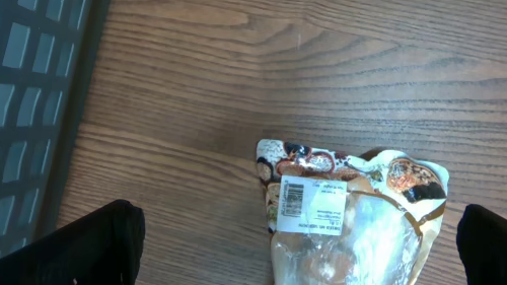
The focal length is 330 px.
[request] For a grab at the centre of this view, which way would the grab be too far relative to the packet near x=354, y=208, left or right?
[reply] left
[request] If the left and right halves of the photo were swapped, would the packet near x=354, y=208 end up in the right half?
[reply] no
